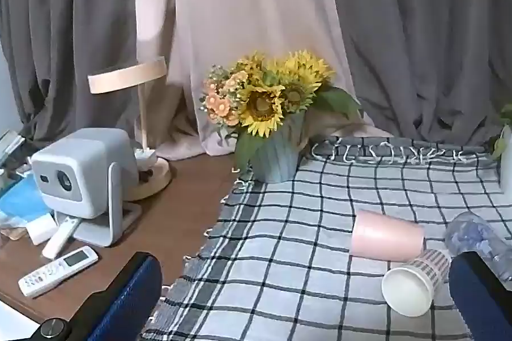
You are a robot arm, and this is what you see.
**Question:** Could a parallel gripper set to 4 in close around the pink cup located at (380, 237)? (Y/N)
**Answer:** Y

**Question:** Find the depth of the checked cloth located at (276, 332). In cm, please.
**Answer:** 39.5 cm

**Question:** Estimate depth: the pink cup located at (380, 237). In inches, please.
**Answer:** 19.2 in

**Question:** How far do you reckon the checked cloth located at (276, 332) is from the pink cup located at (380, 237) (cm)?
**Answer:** 20.0 cm

